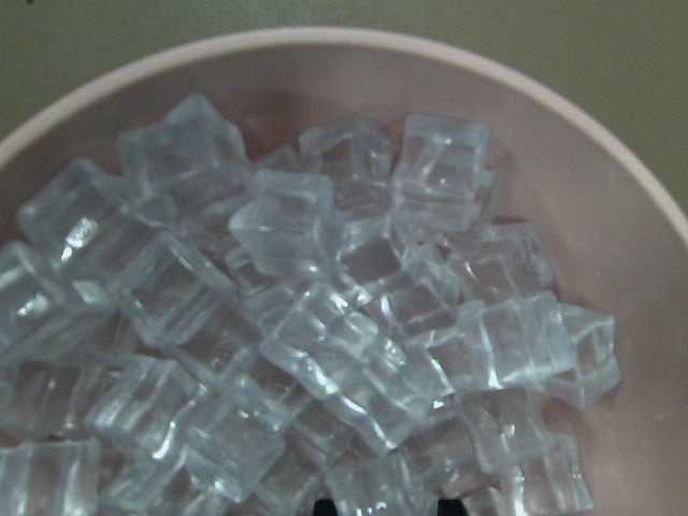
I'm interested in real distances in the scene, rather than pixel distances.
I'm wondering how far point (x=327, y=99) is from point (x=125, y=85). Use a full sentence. Point (x=125, y=85) and point (x=327, y=99) sit about 1.8 in from each other.
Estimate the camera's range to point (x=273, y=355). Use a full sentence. Seen from the camera, point (x=273, y=355) lies at a depth of 5.6 in.
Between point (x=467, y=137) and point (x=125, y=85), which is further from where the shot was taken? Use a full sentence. Of the two, point (x=125, y=85) and point (x=467, y=137), the farther is point (x=467, y=137).
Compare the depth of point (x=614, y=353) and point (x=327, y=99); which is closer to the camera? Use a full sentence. Measured from the camera, the closer of point (x=614, y=353) and point (x=327, y=99) is point (x=327, y=99).
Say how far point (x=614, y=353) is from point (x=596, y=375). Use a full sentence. The distance separating point (x=614, y=353) and point (x=596, y=375) is roughly 0.4 in.
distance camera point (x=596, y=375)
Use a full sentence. From where the picture was taken, point (x=596, y=375) is about 5.8 in away.
